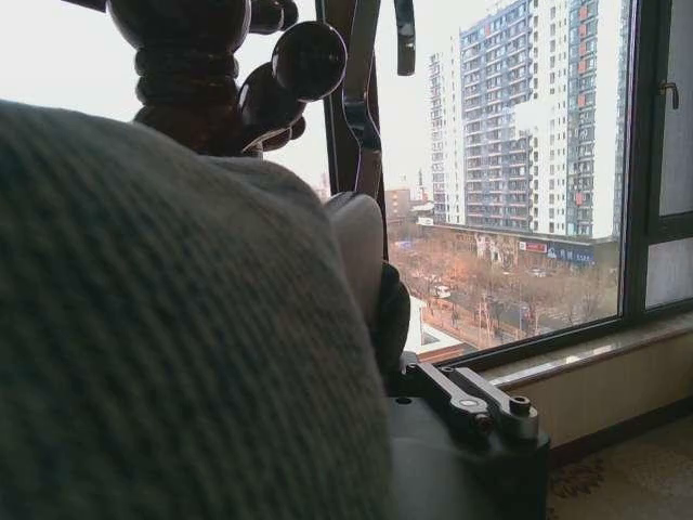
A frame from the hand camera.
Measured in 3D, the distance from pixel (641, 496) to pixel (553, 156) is 1.2 metres.
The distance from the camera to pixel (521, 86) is 1.4 metres.
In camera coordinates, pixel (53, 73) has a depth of 1.0 metres.
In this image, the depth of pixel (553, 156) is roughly 1.5 metres.
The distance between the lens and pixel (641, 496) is 1.4 metres.
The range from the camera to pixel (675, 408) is 1.7 metres.
